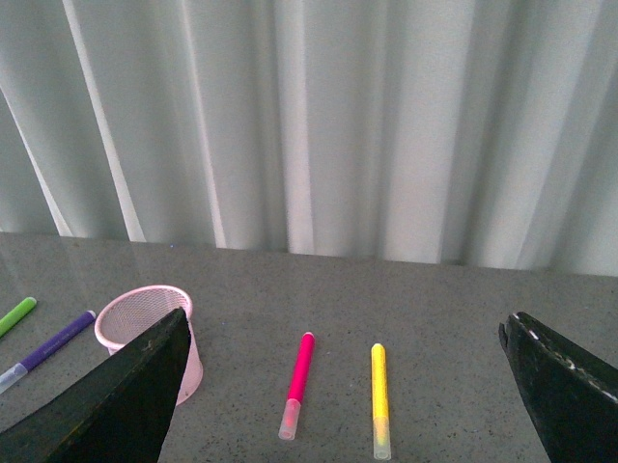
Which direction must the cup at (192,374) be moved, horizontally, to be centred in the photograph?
Right
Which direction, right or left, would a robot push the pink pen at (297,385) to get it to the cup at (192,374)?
Left
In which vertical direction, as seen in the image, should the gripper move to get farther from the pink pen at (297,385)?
Up
